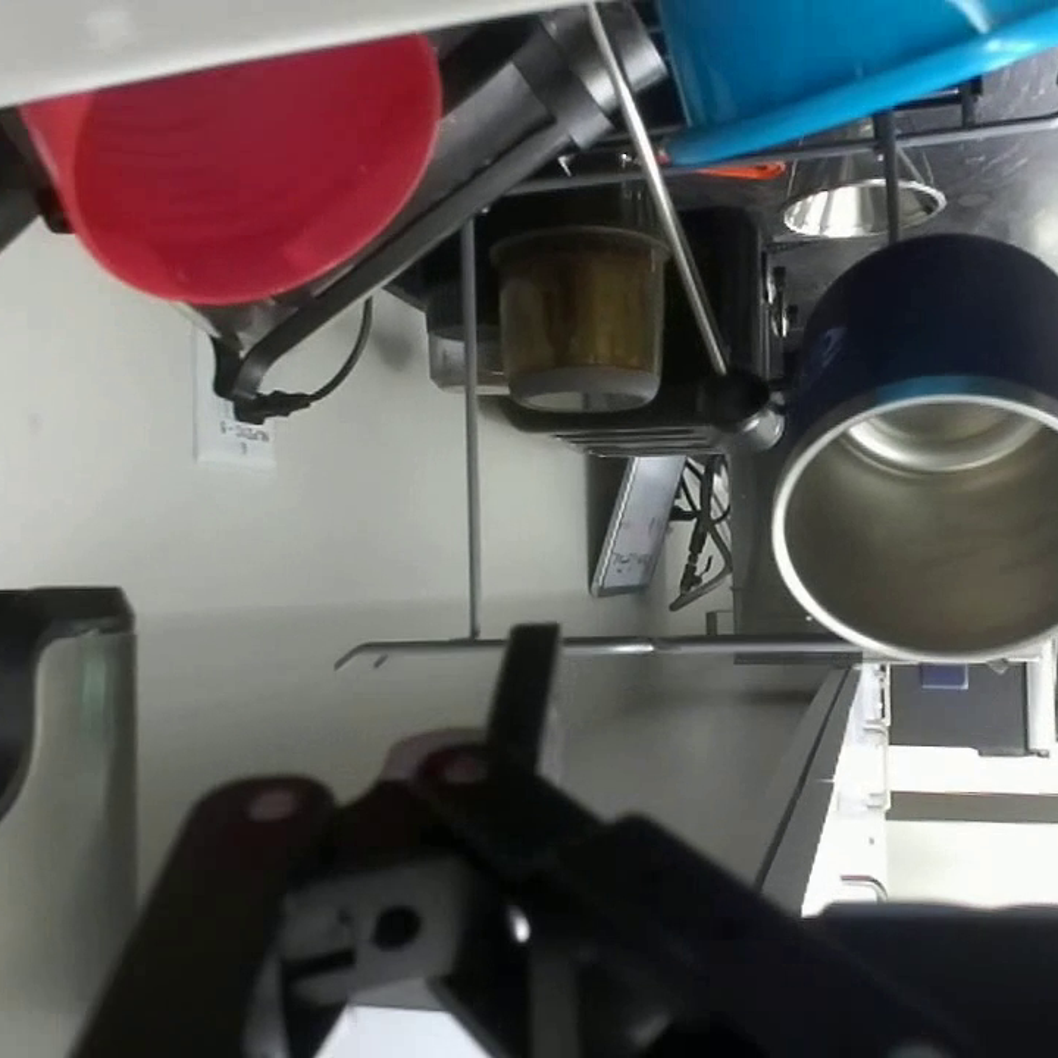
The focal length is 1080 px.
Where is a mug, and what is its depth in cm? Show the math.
Position in the image: (955, 457)
Endpoints: (880, 251), (983, 660)
Size in pixels = sqrt((983 - 880)**2 + (660 - 251)**2) = 422 px
Actual size ~ 12.1 cm
Distance = focal length * actual size / size in pixels = 1080 * 12.1 / 422 = 31.0 cm
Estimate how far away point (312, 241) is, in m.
0.235
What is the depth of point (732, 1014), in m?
0.075
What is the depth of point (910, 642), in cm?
30.5
